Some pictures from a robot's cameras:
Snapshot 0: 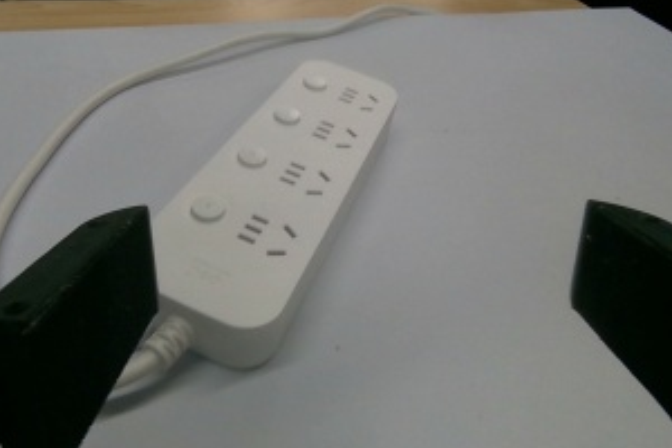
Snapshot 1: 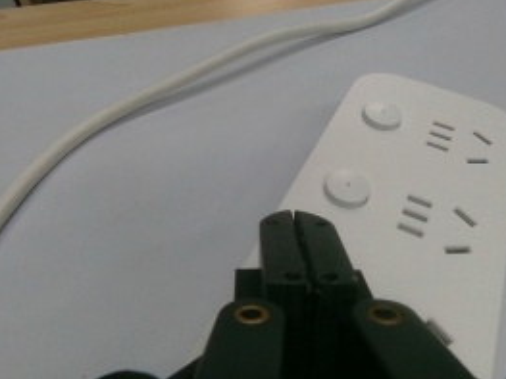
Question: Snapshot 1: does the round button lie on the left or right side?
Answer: right

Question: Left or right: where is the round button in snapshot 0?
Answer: left

